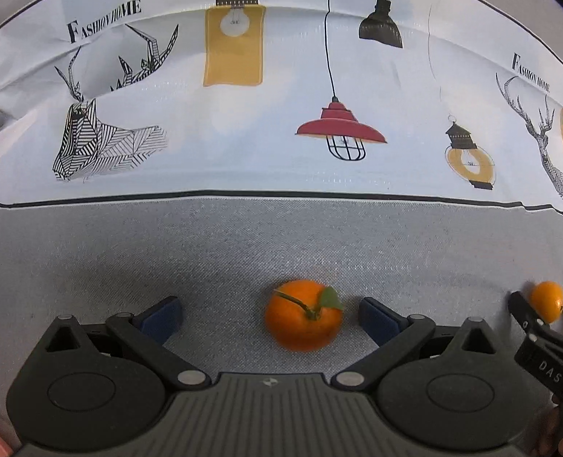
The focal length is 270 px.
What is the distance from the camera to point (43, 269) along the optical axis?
0.470 feet

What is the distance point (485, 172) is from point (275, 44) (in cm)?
25.2

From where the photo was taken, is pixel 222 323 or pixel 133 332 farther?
pixel 222 323

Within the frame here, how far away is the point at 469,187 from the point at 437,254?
8.9 cm

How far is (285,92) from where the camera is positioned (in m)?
0.231

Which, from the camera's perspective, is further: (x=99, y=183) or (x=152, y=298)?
(x=99, y=183)

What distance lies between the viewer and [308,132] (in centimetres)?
21.4

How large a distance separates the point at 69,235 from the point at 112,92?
15.3cm

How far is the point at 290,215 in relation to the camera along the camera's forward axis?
17.8 centimetres

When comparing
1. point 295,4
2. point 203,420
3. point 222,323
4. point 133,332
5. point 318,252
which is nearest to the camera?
point 203,420

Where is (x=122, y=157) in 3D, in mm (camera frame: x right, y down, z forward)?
(-133, -61, 195)

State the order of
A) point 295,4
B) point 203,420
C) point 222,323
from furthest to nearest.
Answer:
point 295,4, point 222,323, point 203,420

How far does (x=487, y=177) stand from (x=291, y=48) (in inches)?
9.42

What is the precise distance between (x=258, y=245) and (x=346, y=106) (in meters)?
0.160

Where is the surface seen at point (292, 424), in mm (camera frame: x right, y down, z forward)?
(3, 40, 45)

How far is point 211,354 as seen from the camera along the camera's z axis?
134 mm

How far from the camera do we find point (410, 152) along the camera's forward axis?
0.216 meters

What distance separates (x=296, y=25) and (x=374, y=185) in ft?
0.634

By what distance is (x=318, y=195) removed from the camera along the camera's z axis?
0.614 ft

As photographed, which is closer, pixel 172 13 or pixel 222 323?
pixel 222 323

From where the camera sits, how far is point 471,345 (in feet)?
0.246

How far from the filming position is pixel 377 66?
0.243 meters

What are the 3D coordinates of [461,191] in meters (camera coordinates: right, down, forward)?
(0.160, -0.033, 0.199)
